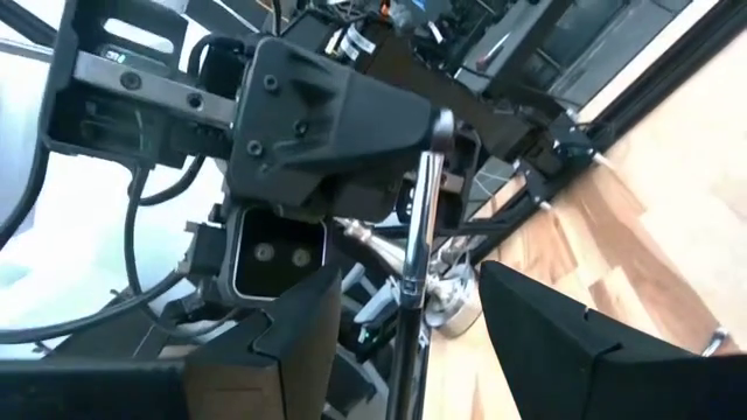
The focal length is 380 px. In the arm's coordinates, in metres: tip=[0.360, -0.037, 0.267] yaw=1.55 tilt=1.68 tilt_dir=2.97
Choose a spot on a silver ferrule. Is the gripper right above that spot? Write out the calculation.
Silver ferrule: at (418, 249)
Where the gripper would land: (417, 273)
Error right in the picture: about 0.006 m
Error up in the picture: about -0.003 m
Picture right, in the arm's axes = (cos(yaw), sin(yaw)) = (cos(1.55), sin(1.55)) = (0.021, 1.000)
Picture up, in the arm's axes = (-sin(yaw), cos(yaw)) = (-1.000, 0.021)
Move = error right * picture right + error up * picture up = 0.006 * (0.021, 1.000) + (-0.003) * (-1.000, 0.021) = (0.003, 0.006) m
Goal = tip + move = (0.360, -0.037) + (0.003, 0.006) = (0.363, -0.031) m
Distance to move = sqrt(0.003^2 + 0.006^2) = 0.007 m
Lined up (within 0.02 m)? 0.007 < 0.02, so yes
